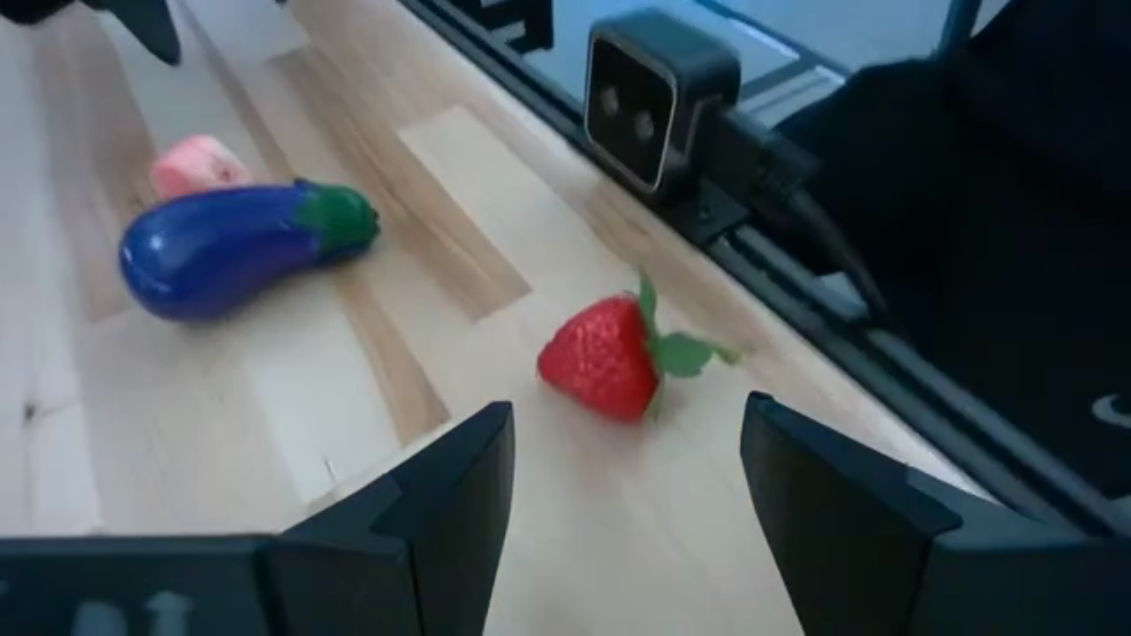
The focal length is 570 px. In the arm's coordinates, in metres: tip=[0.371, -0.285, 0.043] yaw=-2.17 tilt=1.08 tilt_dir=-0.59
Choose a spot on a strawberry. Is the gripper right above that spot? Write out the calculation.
Strawberry: at (608, 359)
Spot straight below the gripper: (617, 525)
Gap right in the image: about 0.000 m
Gap up in the image: about 0.032 m
Image right, in the arm's axes = (cos(yaw), sin(yaw)) = (cos(-2.17), sin(-2.17)) = (-0.564, -0.826)
Image up, in the arm's axes = (-sin(yaw), cos(yaw)) = (0.826, -0.564)
Move = gap right * image right + gap up * image up = 0.000 * (-0.564, -0.826) + 0.032 * (0.826, -0.564) = (0.026, -0.018) m
New position = tip + move = (0.371, -0.285) + (0.026, -0.018) = (0.397, -0.303) m
Length of the move = sqrt(0.026^2 + (-0.018)^2) = 0.032 m
Lined up (within 0.02 m)? 0.032 >= 0.02, so no
